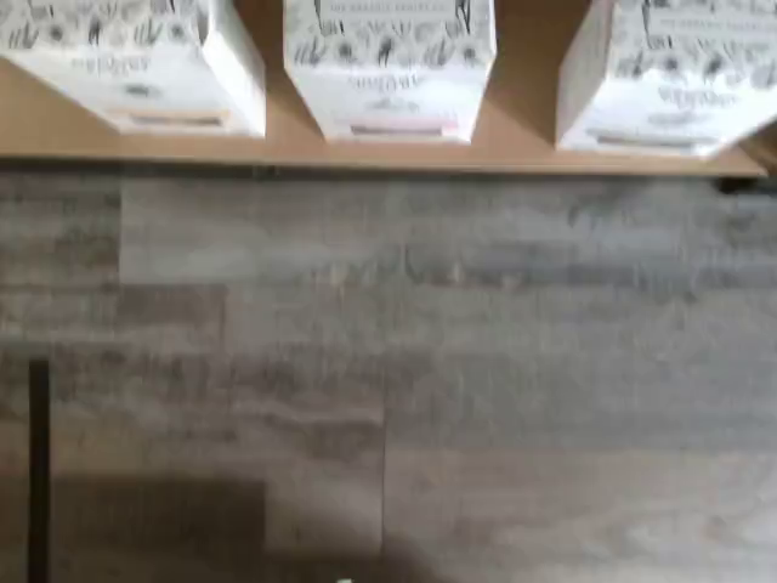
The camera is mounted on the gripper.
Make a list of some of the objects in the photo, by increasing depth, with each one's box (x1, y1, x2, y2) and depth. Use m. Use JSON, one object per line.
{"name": "white patterned box", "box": [557, 0, 777, 158], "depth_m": 0.414}
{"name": "white patterned box", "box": [284, 0, 497, 143], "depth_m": 0.428}
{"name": "white patterned box", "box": [0, 0, 266, 137], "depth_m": 0.452}
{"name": "brown wooden shelf", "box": [0, 0, 765, 176], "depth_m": 0.601}

